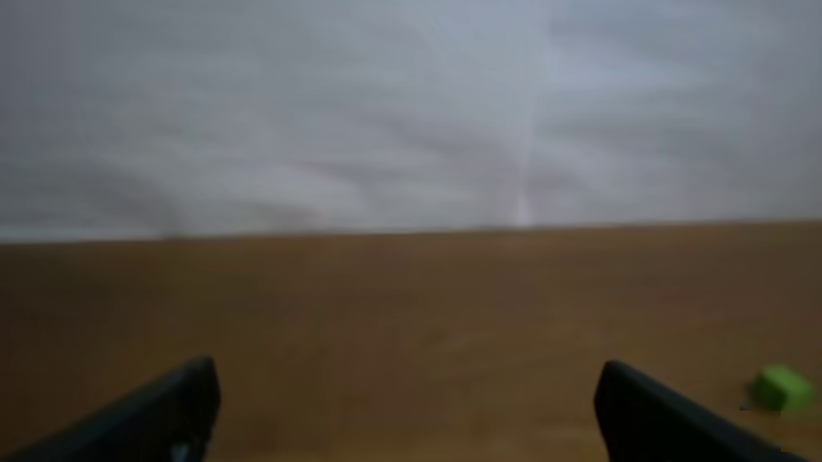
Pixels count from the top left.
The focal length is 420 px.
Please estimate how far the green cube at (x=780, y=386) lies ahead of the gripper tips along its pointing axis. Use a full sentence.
Projected onto the approach axis, the distance from the fingertips to the green cube at (x=780, y=386) comes to 0.205m.

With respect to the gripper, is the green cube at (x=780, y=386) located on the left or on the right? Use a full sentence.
To reach the green cube at (x=780, y=386), the hand has to go right.

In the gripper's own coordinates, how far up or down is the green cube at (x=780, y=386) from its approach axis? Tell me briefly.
Move 0.201m down.

